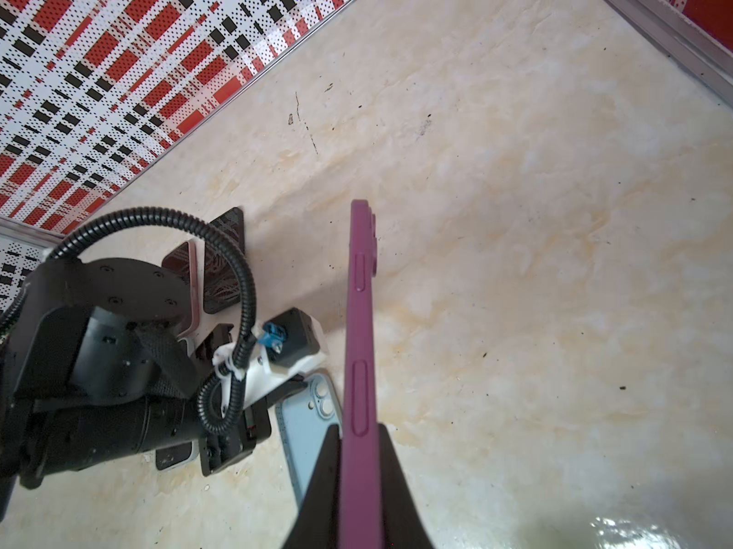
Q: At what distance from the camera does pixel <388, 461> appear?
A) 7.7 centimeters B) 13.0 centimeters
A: A
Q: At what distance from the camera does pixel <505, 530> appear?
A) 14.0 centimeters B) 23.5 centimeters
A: B
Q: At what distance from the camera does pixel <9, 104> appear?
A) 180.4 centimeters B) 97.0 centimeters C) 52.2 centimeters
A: C
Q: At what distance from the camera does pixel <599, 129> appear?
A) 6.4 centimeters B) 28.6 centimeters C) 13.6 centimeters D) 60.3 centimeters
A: B
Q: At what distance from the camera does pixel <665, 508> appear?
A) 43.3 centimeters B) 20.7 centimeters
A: B
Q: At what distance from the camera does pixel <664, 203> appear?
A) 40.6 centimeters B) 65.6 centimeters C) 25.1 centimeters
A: C
